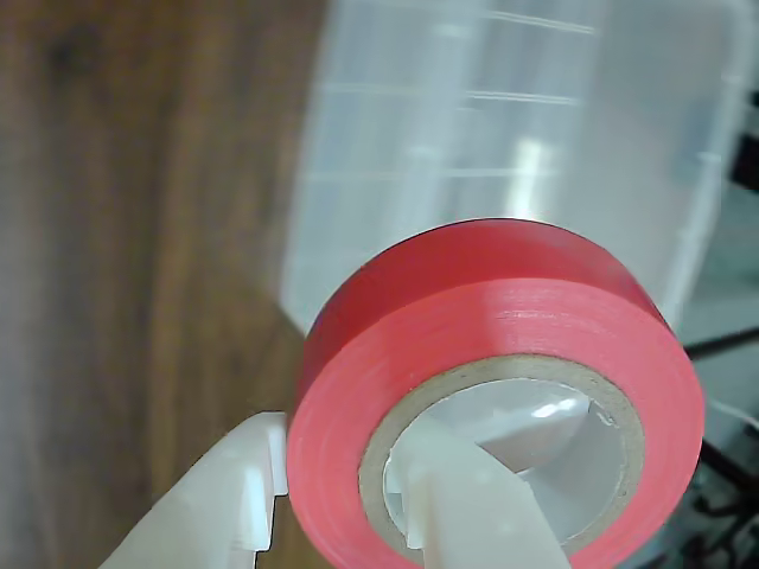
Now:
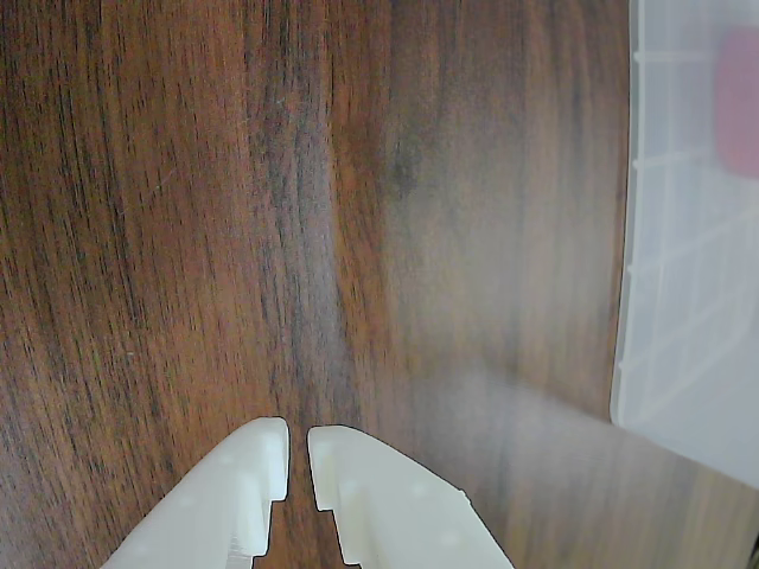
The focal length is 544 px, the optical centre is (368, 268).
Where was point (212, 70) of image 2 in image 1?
out of view
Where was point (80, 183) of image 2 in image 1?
out of view
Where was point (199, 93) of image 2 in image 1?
out of view
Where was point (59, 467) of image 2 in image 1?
out of view
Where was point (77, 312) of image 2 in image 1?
out of view
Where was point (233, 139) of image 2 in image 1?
out of view
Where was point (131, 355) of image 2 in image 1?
out of view
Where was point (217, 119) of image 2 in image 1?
out of view
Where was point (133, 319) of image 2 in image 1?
out of view
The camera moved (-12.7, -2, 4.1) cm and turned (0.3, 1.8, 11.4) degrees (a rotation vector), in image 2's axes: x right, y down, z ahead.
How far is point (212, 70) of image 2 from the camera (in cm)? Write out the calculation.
Match in image 1: out of view, so can't triangulate
Estimated depth ≈ 9.2 cm
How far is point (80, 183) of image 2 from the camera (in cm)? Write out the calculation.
Match in image 1: out of view, so can't triangulate
Estimated depth ≈ 8.3 cm
